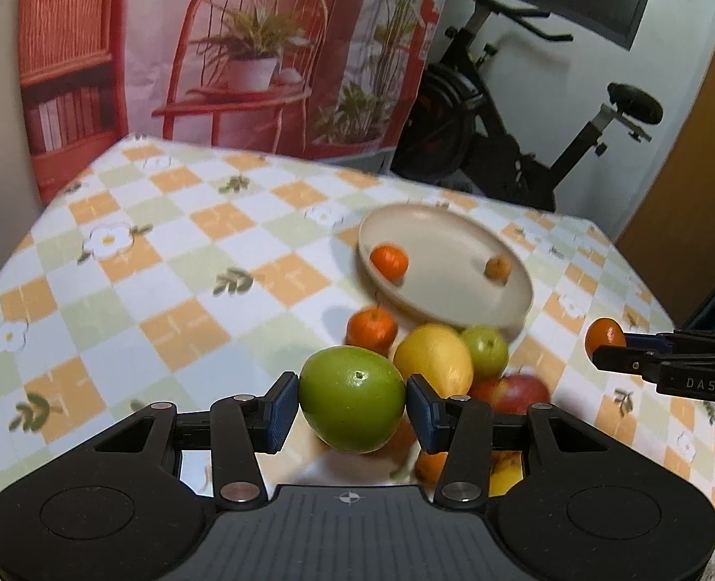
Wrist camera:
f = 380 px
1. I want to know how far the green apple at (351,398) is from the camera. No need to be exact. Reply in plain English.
Along the camera's viewing axis, the green apple at (351,398) is 13 cm out.
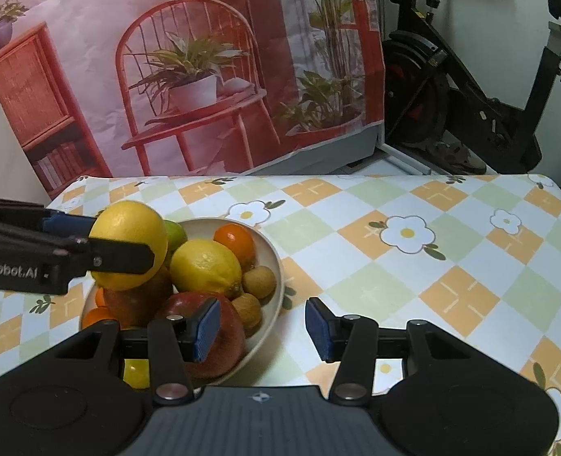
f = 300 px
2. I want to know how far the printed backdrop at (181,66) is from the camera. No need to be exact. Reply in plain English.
Along the camera's viewing axis, the printed backdrop at (181,66) is 73 cm out.
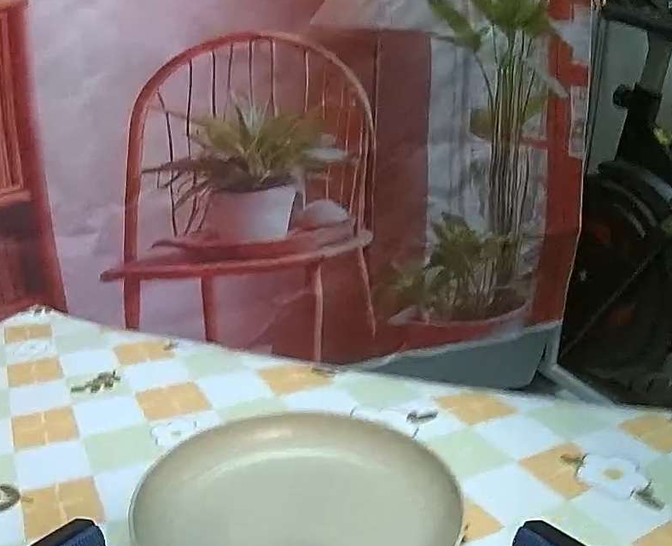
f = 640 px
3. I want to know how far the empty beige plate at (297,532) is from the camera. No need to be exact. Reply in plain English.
Along the camera's viewing axis, the empty beige plate at (297,532) is 36 cm out.
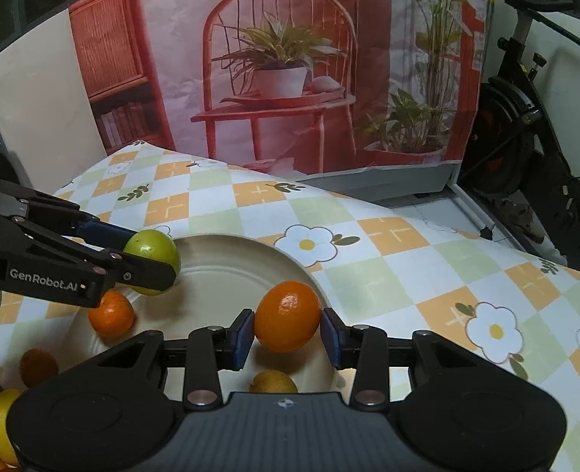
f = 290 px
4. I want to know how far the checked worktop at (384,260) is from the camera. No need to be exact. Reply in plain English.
Along the camera's viewing axis, the checked worktop at (384,260) is 24 cm out.
